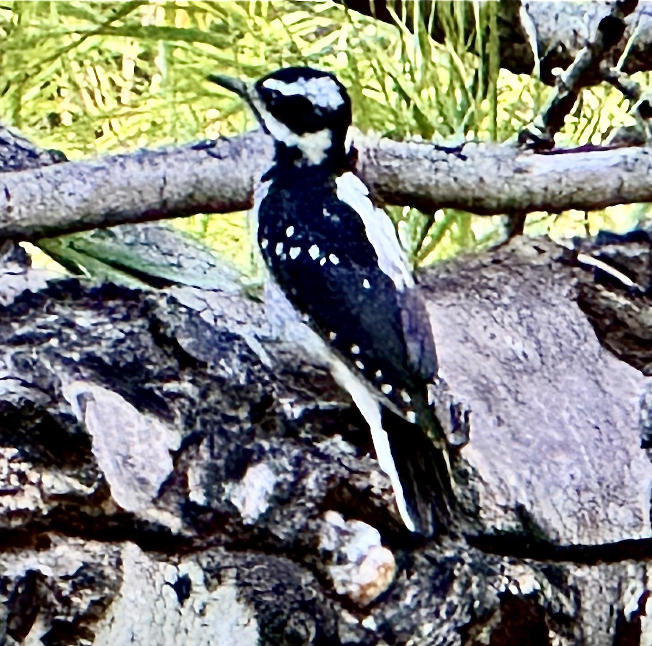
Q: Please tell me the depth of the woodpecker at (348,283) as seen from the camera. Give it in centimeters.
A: about 59.5 centimeters
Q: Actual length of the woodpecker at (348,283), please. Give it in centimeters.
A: about 20.0 centimeters
